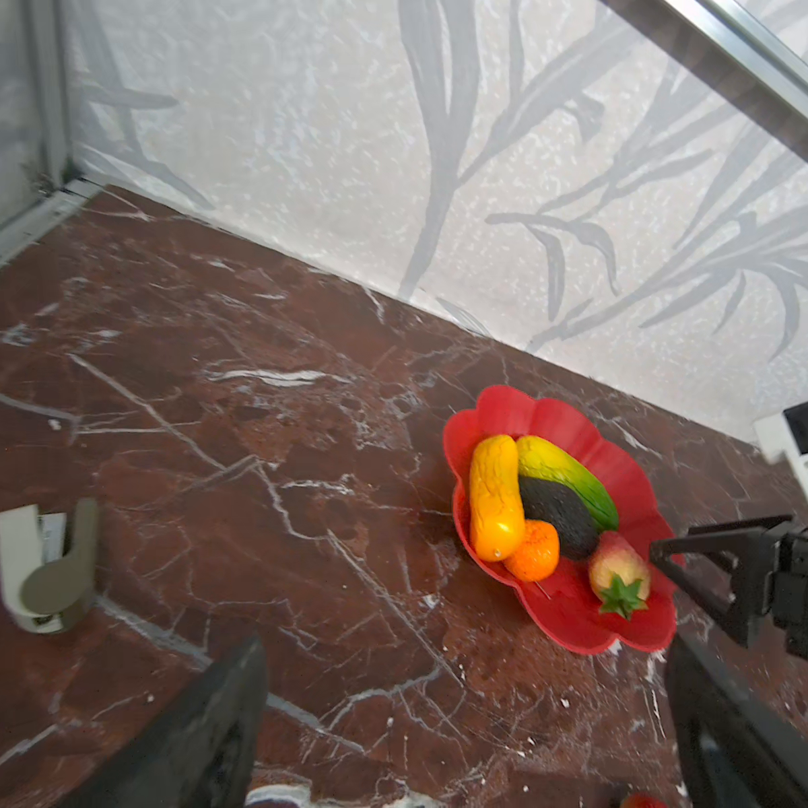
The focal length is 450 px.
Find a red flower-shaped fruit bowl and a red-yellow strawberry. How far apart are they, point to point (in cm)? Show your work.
Red flower-shaped fruit bowl: at (559, 601), depth ≈ 39.3 cm
Red-yellow strawberry: at (618, 567), depth ≈ 37.9 cm
Gap across the image ≈ 5.6 cm
Depth gap = 39.3 - 37.9 = 1.4 cm
Straight-line distance = √(gap across the image² + depth gap²) = √(5.6² + 1.4²) = 5.8 cm
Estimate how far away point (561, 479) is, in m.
0.441
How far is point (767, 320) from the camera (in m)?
0.681
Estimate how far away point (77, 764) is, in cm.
21.3
